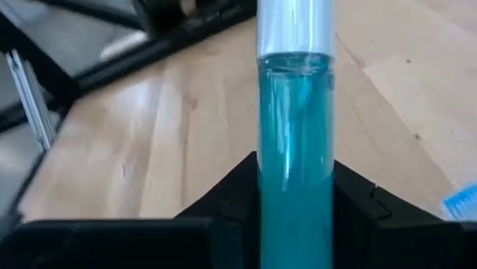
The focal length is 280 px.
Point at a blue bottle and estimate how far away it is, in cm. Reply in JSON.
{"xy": [296, 129], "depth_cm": 7.1}
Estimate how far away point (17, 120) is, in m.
0.491
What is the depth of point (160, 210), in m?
0.243
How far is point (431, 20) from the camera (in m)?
0.274
